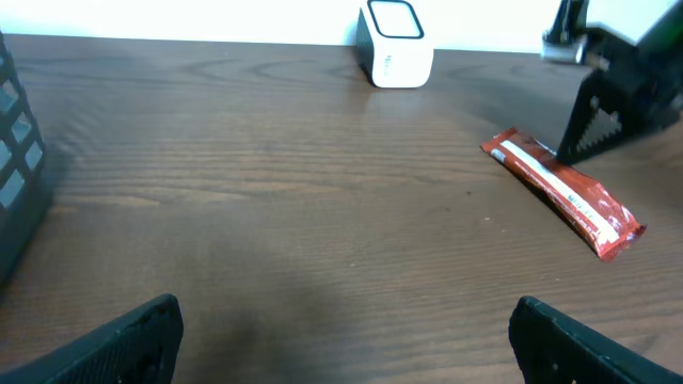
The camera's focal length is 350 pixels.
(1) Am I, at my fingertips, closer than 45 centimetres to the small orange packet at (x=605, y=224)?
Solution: Yes.
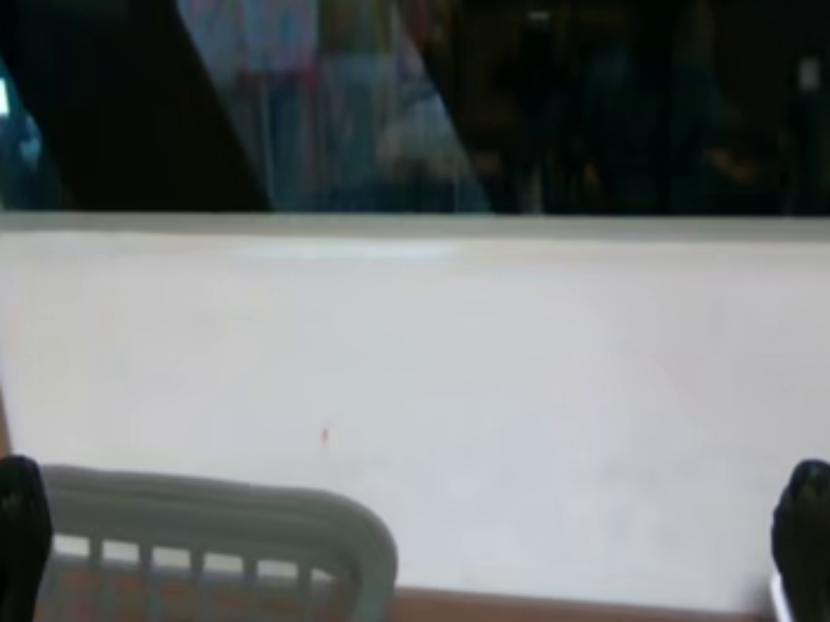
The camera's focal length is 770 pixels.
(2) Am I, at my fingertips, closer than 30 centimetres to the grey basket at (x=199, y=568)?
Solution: No.
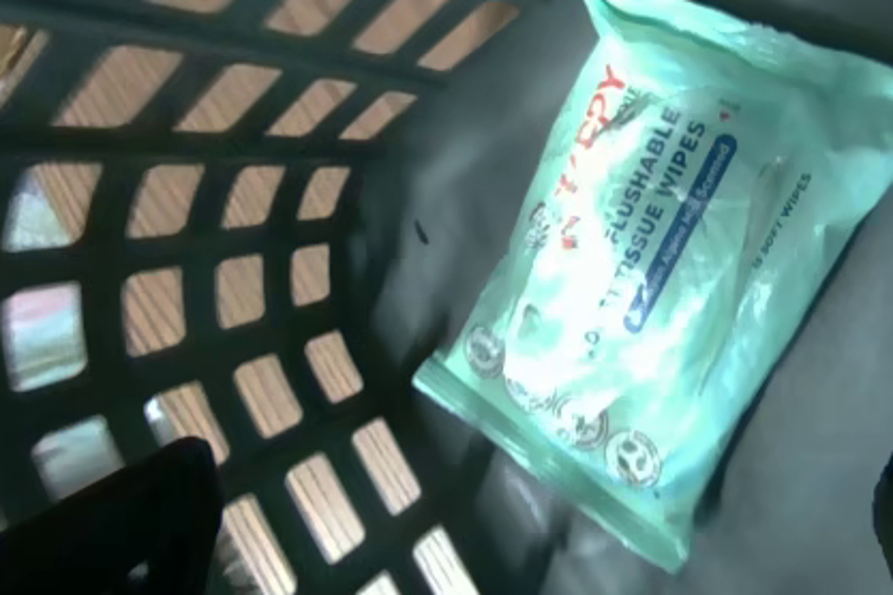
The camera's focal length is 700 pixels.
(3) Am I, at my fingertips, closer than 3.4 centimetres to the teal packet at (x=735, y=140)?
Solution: No.
